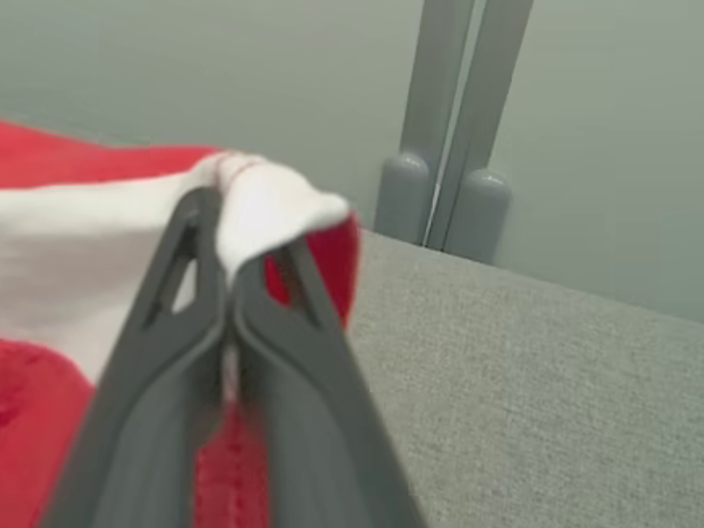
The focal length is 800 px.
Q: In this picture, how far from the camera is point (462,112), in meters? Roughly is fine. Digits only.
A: 0.66
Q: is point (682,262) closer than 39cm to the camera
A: No
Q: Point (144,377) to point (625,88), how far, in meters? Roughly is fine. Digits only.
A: 0.59
